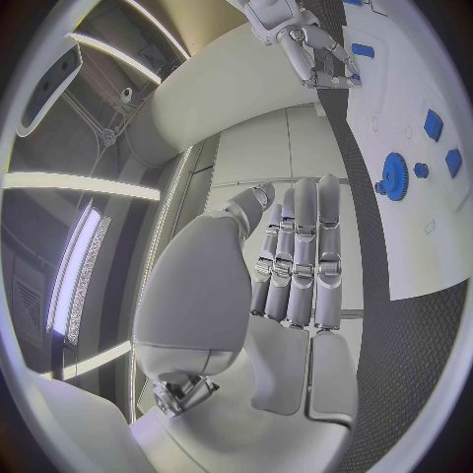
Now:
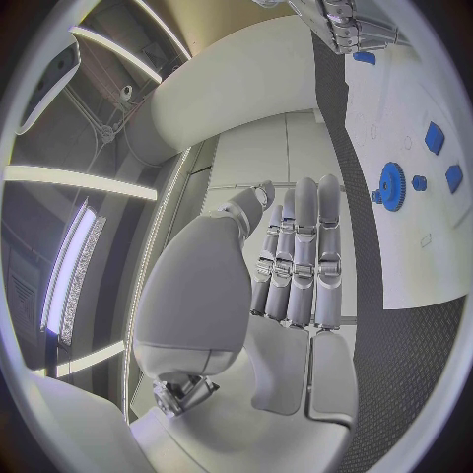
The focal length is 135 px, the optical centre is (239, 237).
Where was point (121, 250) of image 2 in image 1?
[126, 252]
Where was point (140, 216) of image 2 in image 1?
[144, 216]
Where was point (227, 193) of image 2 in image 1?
[229, 191]
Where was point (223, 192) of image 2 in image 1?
[225, 190]
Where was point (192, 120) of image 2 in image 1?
[193, 119]
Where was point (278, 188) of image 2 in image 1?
[280, 184]
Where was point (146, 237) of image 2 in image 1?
[150, 238]
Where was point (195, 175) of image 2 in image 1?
[197, 175]
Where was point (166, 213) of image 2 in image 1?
[169, 213]
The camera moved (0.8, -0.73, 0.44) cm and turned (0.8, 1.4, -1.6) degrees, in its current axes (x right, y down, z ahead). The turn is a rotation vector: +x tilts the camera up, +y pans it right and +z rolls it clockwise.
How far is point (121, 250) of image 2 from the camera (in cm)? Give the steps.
In image 1: (126, 252)
Lens distortion: too large to triangulate
Estimated depth ≈ 115.3 cm
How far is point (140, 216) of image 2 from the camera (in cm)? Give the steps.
In image 1: (144, 216)
Lens distortion: too large to triangulate
Estimated depth ≈ 138.2 cm
